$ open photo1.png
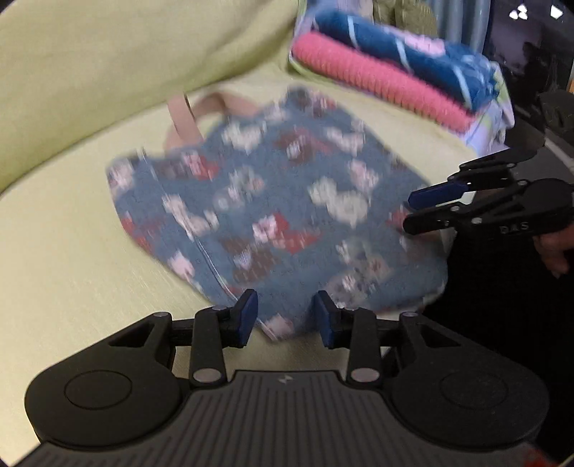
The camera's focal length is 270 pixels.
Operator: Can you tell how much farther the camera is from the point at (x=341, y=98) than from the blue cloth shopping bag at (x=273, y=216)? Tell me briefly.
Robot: The point at (x=341, y=98) is farther by 0.307 m.
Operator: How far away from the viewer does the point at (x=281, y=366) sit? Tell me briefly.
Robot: I'd say 0.142 m.
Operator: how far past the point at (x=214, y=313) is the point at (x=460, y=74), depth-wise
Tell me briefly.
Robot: Depth difference is 0.293 m.
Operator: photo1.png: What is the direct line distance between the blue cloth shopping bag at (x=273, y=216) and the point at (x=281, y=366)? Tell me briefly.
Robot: Looks like 0.117 m.
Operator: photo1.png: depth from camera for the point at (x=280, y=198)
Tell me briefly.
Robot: I'd estimate 0.227 m.
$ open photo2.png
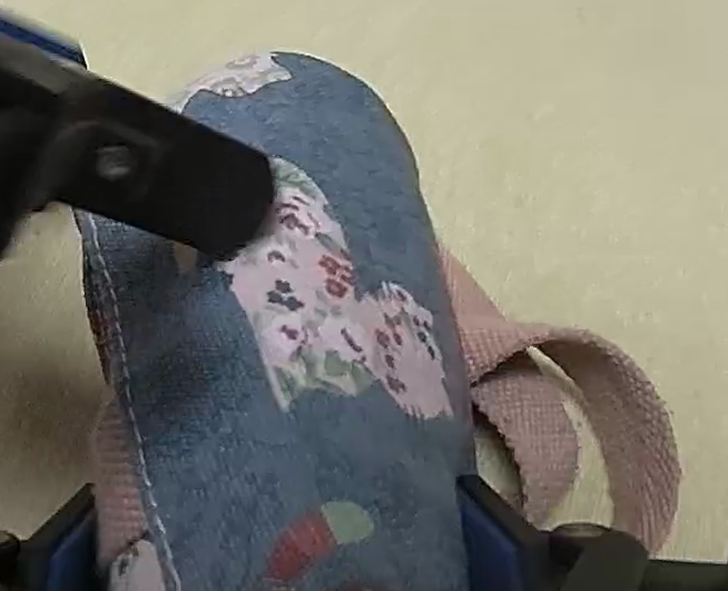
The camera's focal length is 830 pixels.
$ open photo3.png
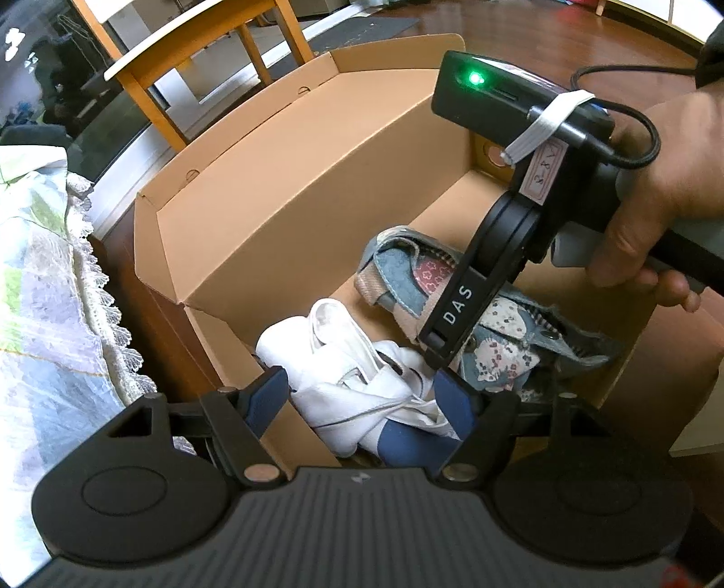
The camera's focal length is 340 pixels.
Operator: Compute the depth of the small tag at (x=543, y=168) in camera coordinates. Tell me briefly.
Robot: The depth is 0.110 m.
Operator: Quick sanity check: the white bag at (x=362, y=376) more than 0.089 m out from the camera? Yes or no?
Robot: yes
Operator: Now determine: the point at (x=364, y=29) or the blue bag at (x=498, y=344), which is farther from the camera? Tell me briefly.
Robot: The farther one is the point at (x=364, y=29).
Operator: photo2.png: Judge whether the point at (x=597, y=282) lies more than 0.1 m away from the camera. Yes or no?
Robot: yes
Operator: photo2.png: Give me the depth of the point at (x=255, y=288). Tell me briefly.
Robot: Maybe 0.111 m.
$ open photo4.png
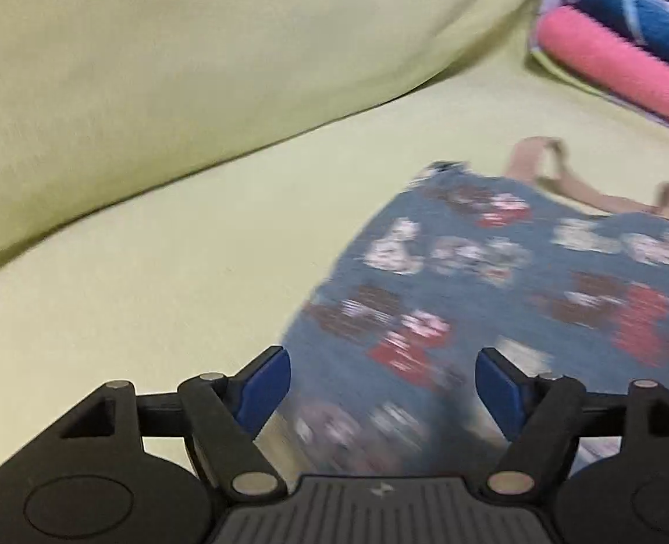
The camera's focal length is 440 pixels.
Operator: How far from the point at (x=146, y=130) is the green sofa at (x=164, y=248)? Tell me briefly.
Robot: It's about 0.145 m.
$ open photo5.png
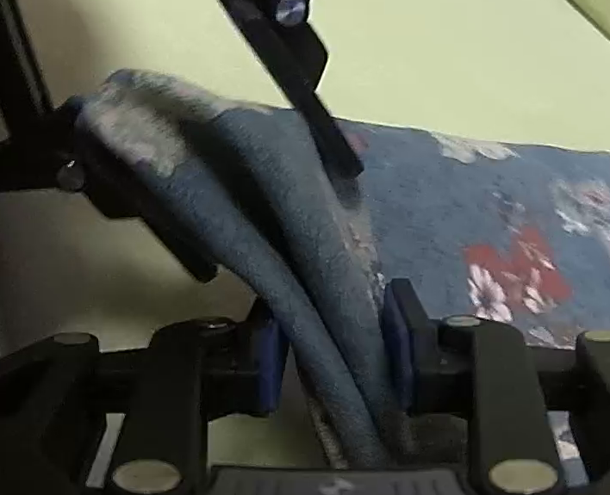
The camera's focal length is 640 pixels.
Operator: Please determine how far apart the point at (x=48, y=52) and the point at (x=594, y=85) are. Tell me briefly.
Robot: Around 0.434 m.
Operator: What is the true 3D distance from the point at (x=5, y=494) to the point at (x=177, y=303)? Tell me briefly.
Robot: About 0.181 m apart.
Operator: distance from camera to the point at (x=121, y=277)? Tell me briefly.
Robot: Around 0.235 m.
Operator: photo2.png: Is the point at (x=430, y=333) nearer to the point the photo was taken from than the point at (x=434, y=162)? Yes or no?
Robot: yes
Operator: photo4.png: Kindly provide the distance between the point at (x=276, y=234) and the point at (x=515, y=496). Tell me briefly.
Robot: roughly 0.281 m
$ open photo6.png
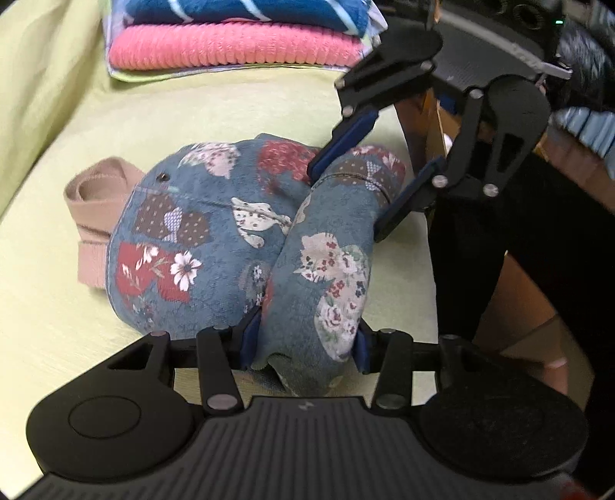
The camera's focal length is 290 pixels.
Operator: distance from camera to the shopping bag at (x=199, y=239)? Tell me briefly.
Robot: Roughly 0.140 m.
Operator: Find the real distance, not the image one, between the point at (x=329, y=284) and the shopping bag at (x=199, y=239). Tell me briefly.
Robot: Roughly 0.071 m in a straight line.
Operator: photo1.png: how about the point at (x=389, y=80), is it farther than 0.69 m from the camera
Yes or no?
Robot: no
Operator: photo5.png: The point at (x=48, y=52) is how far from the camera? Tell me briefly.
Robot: I'd estimate 0.297 m.
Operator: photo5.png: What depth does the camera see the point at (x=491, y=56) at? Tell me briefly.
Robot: Roughly 0.460 m from the viewpoint.
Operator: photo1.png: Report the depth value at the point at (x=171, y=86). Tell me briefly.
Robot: Close to 0.456 m.
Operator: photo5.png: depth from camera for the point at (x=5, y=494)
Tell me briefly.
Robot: About 0.057 m.
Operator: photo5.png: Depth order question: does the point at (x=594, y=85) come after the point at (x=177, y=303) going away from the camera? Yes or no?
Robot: yes
